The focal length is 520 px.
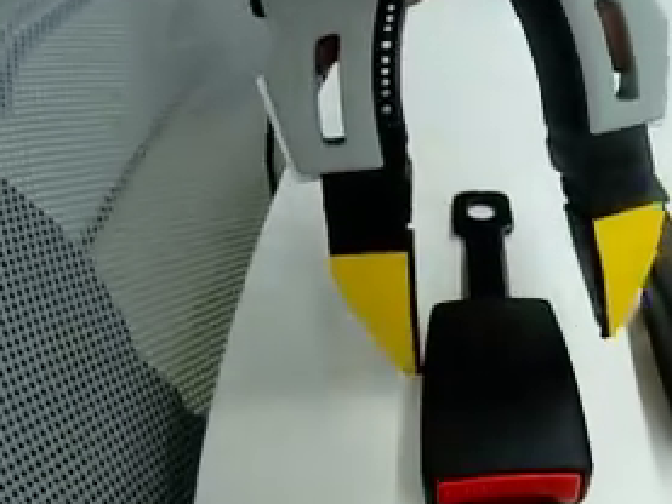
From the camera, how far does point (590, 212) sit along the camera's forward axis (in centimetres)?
13.0

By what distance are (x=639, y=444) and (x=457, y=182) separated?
166 millimetres

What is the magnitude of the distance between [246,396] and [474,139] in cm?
19.6

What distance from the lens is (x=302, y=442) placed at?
183mm

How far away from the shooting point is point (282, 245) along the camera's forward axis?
0.26 meters

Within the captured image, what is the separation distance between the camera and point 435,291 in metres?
0.22

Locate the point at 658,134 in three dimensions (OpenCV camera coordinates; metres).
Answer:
(0.190, -0.083, 0.270)

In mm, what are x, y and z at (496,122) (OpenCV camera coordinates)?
(95, -85, 309)

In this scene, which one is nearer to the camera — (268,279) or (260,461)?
(260,461)

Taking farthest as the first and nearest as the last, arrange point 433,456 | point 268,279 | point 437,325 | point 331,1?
1. point 268,279
2. point 437,325
3. point 433,456
4. point 331,1

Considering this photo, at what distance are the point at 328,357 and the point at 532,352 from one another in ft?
0.28

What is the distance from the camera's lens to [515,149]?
286 millimetres

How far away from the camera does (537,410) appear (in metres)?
0.14

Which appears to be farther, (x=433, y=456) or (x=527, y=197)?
(x=527, y=197)

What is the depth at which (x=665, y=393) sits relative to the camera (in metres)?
0.15

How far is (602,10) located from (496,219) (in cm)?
13.0

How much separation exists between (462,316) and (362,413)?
0.173 feet

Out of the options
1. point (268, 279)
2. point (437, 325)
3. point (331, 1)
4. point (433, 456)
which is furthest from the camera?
point (268, 279)

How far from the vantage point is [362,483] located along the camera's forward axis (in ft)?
0.54

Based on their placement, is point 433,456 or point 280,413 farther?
point 280,413

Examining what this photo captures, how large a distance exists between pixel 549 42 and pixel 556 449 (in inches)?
4.45

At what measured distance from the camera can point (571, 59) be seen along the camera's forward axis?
116mm

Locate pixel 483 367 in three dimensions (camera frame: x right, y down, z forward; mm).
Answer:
(46, 36, 152)
